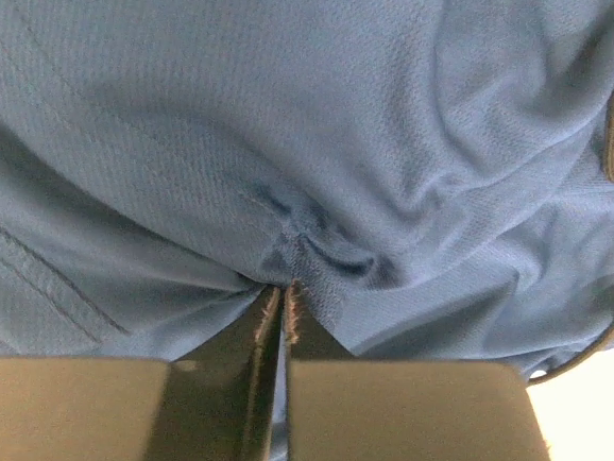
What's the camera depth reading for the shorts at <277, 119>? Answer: 116 mm
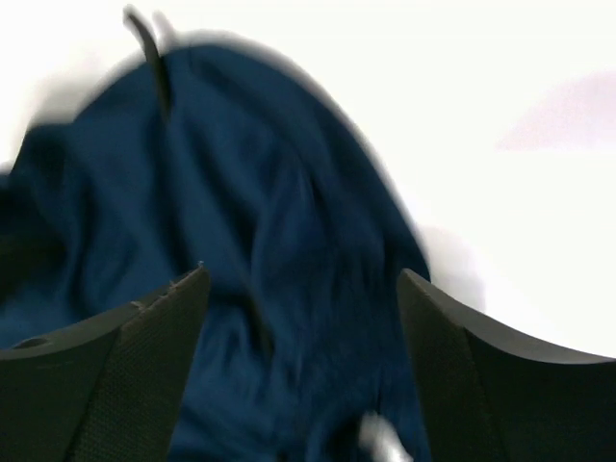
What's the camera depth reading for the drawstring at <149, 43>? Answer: 201 mm
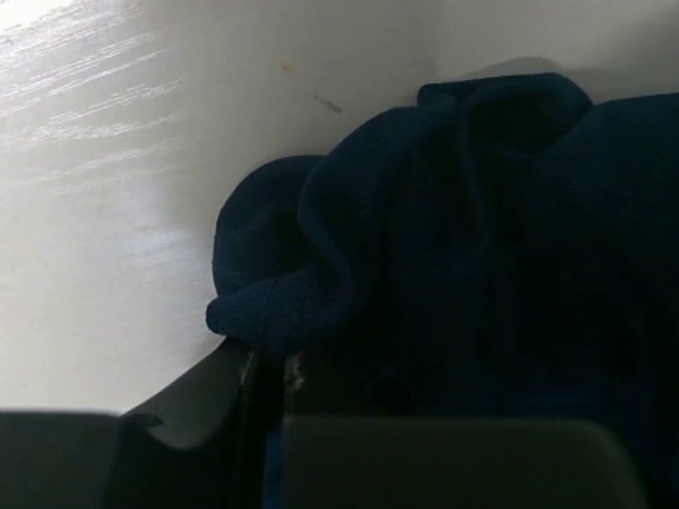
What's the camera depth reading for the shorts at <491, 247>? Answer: 133 mm
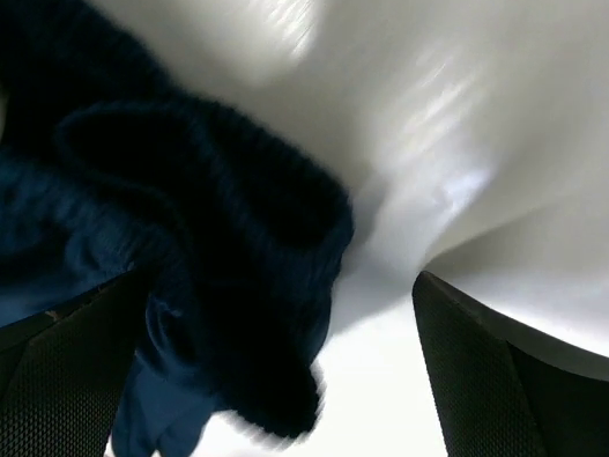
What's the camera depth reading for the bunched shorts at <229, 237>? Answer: 141 mm
